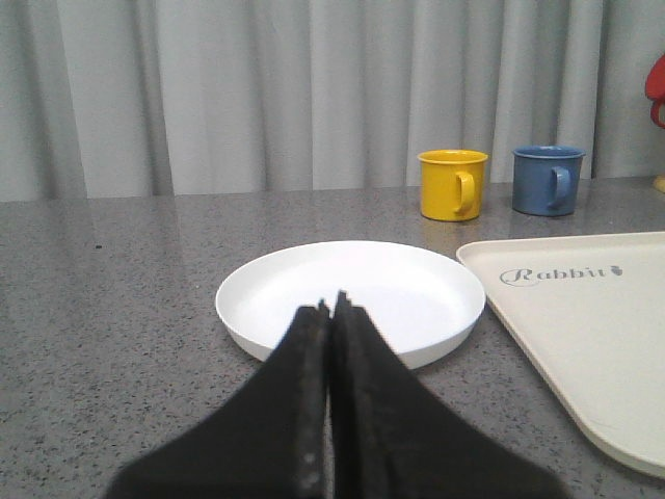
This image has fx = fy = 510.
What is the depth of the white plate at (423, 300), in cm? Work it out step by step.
Physical span: about 17.8 cm
Opposite edges: (216, 294), (482, 309)
Apparent span = sqrt((482 - 216)^2 + (309 - 294)^2) = 266 px
Distance from the camera = focal length * physical span / apparent span = 510 * 17.8 / 266 = 34.1 cm
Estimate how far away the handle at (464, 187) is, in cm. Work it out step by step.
Physical span: about 4.4 cm
Opposite edges: (464, 212), (465, 172)
Apparent span = sqrt((465 - 464)^2 + (212 - 172)^2) = 40 px
Distance from the camera = focal length * physical span / apparent span = 510 * 4.4 / 40 = 56.1 cm
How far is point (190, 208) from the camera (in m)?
0.66
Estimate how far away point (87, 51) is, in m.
0.66
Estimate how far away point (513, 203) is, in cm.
59.6
